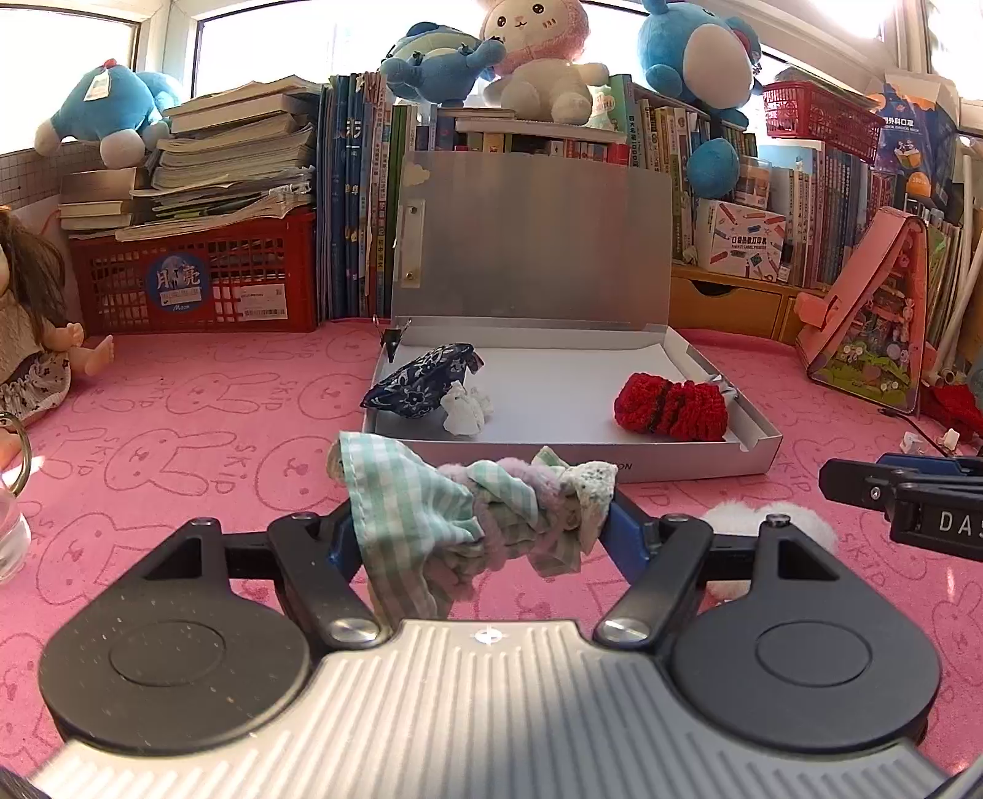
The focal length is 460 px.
<question>If only the left half of the picture were kept, would the box seen at (738, 240) be cropped out?</question>
<answer>yes</answer>
<question>Gust hitting the box seen at (738, 240) on its outward-facing side: would it move left or right in the photo?</question>
<answer>left</answer>
<question>If depth is the z coordinate along the optical axis, pointing away from the lens, is the depth of the white fluffy toy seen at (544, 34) lower than that of the blue patterned pouch?</question>
<answer>no</answer>
